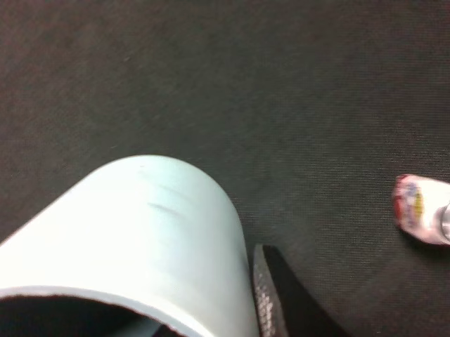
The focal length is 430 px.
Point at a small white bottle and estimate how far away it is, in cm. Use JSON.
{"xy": [422, 211], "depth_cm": 28.0}
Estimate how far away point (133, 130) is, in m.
0.33
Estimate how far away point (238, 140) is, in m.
0.32
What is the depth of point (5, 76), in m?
0.33
